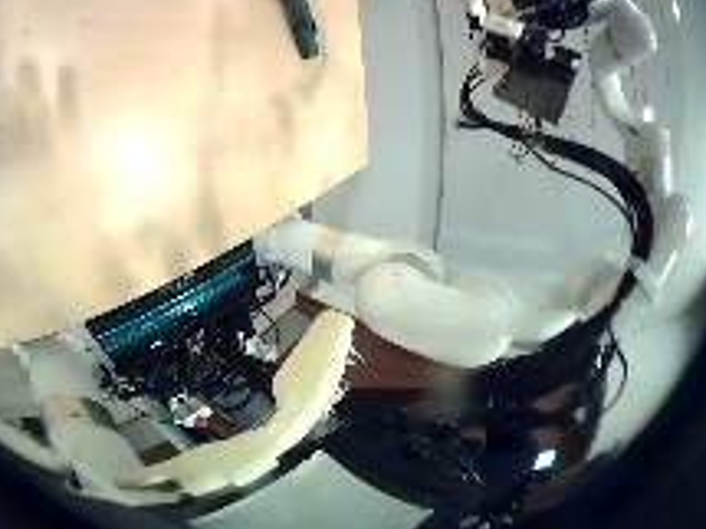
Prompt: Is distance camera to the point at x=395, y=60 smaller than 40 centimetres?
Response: No

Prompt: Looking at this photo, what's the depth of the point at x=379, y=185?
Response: 126.2 centimetres.

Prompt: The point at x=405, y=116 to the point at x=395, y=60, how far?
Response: Somewhere around 26.4 centimetres.

